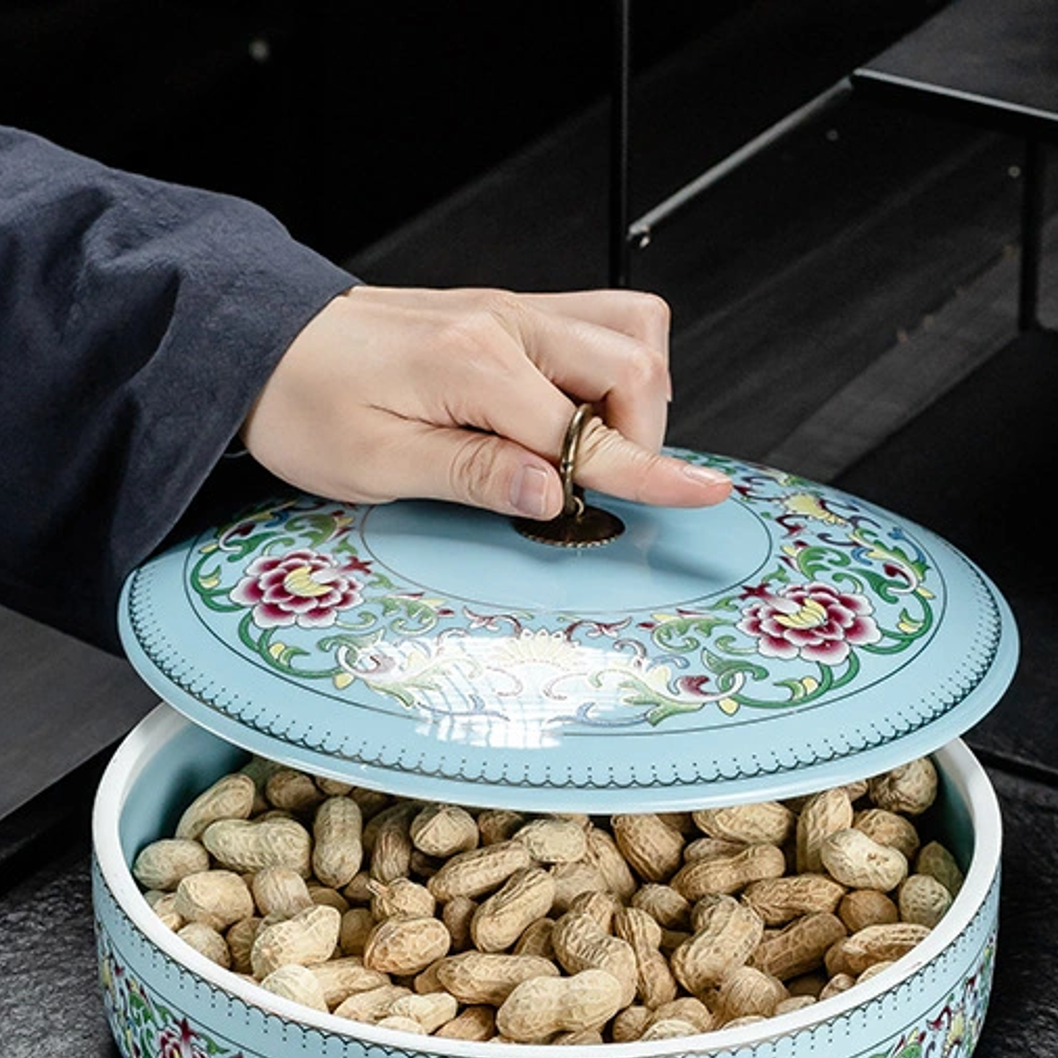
Need the pile of peanuts's length. Tell me briefly.
Estimated 21.3 cm.
How far does the pile of peanuts lie from the point of view of this shot? Tell me briefly.
Somewhere near 114.5 cm.
For the log: distance between the pile of peanuts at 546,902 and the light blue ceramic jar at 565,732? Tell me briefly.
About 6.1 cm apart.
Tell me the distance between the camera and the light blue ceramic jar at 565,732. Tell me briefly.
Looks like 110.2 cm.
